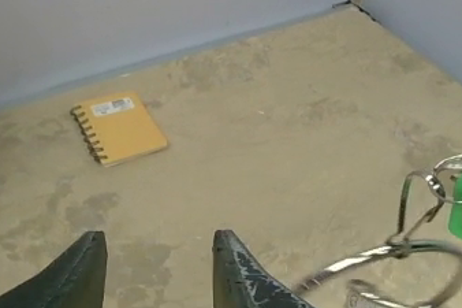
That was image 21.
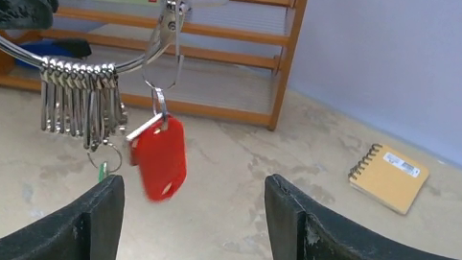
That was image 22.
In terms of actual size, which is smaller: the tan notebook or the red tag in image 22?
red tag
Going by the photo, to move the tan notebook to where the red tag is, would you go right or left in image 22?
left
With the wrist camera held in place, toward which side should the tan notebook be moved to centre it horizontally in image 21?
right
